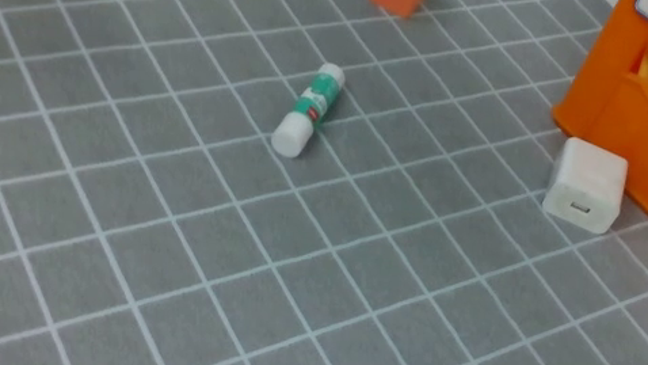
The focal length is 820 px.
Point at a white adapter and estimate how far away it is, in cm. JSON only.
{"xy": [589, 178], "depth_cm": 54.6}
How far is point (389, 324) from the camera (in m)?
0.459
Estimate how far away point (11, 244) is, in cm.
42.8
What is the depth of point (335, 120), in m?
0.542
